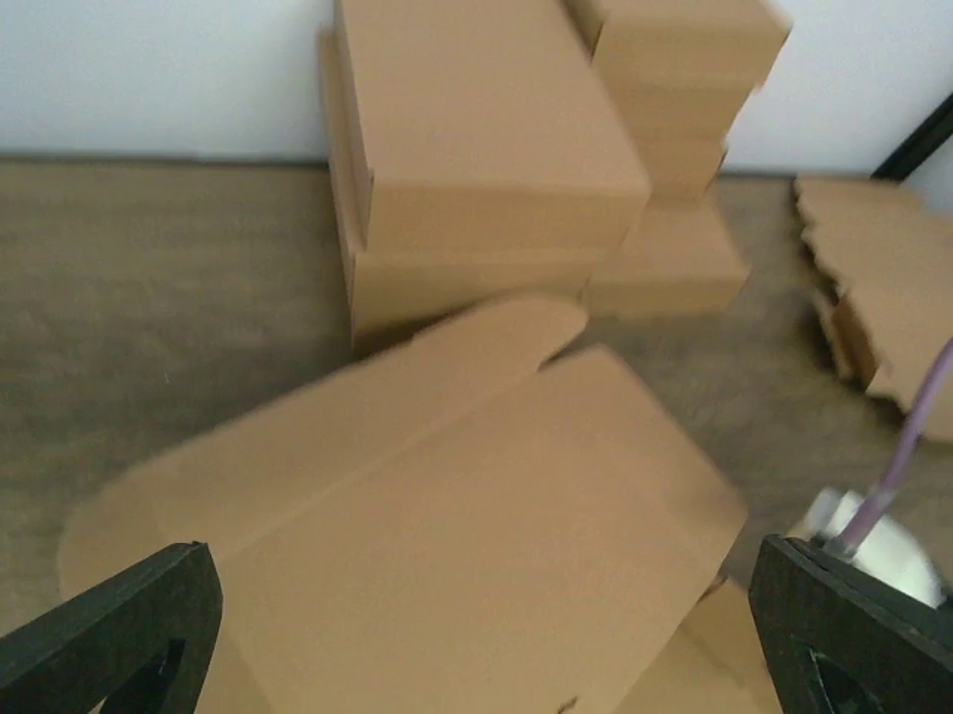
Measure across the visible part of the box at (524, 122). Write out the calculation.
True size ≈ 18.5 cm
Endpoints: (352, 126), (619, 121)
Size in the image = √((619 − 352)² + (126 − 121)²) = 267 px
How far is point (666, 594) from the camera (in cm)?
35.2
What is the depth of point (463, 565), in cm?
32.1
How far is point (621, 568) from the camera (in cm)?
35.1
